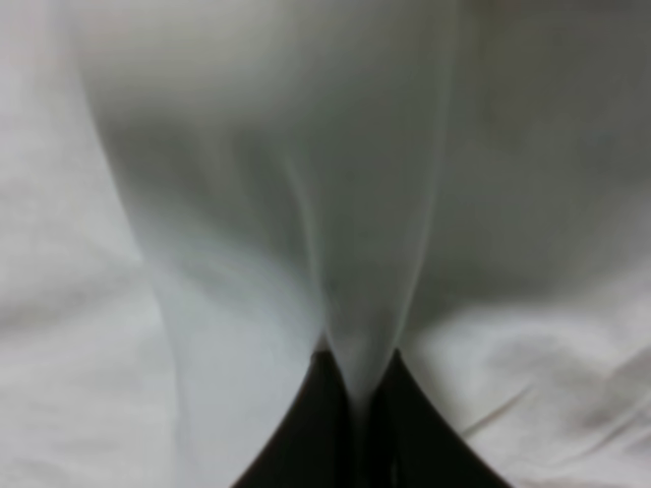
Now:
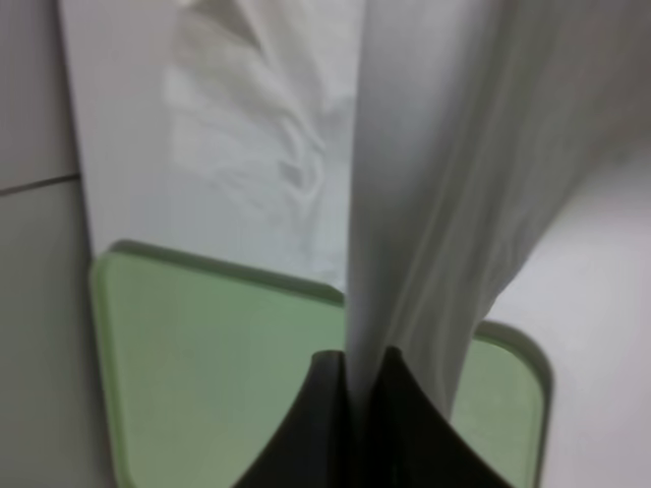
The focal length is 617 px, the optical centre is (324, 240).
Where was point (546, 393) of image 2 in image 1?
out of view
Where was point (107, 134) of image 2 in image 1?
out of view
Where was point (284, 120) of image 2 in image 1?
out of view
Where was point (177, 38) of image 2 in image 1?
out of view
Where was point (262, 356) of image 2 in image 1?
out of view
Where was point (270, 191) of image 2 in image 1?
out of view
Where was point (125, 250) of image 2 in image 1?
out of view
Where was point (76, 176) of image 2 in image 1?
out of view
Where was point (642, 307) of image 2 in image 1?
out of view
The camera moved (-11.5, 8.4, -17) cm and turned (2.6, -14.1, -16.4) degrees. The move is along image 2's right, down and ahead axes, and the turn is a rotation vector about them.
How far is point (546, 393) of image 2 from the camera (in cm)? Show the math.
Match in image 1: out of view, so can't triangulate
Depth by eye: about 36.2 cm
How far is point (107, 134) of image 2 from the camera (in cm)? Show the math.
Match in image 1: out of view, so can't triangulate
Depth by eye: about 46.9 cm
